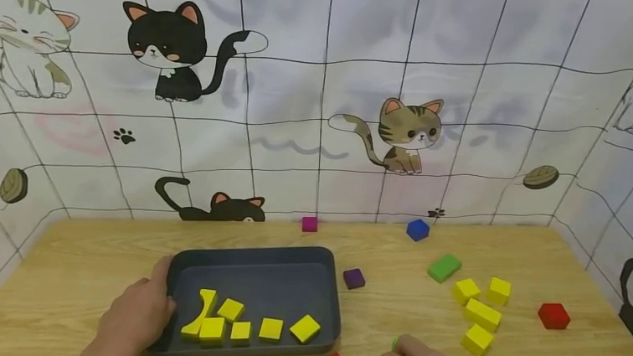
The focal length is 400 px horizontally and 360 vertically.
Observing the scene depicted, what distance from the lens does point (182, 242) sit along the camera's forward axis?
763 millimetres

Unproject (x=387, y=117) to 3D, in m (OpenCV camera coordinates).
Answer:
(0.113, -0.107, 0.626)

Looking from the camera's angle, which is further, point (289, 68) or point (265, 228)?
point (265, 228)

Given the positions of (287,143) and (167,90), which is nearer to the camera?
(167,90)

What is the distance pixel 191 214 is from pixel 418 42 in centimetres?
54.7

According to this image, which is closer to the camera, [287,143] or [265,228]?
[287,143]

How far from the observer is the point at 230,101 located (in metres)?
0.604

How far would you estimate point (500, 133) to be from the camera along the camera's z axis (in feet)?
2.173

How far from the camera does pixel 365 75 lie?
58.0cm

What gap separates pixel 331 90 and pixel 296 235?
0.321 m

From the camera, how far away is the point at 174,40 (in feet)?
1.748

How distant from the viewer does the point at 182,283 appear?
68.3 centimetres

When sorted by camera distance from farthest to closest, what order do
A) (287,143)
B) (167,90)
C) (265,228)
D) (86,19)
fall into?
1. (265,228)
2. (287,143)
3. (167,90)
4. (86,19)

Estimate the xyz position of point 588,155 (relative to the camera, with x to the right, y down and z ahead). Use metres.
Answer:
(0.476, -0.043, 0.676)

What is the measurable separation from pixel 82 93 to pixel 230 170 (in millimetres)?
260

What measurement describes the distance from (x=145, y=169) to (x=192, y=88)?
211 mm

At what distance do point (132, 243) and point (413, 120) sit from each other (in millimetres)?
555

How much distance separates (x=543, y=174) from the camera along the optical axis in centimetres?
72.3

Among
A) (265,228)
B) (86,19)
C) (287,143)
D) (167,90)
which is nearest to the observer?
(86,19)

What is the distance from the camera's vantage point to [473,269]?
2.374ft

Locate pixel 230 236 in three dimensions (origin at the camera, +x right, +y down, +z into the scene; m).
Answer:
(-0.160, 0.119, 0.773)

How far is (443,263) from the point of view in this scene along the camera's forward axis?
725 millimetres

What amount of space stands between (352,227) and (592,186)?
43.9 cm
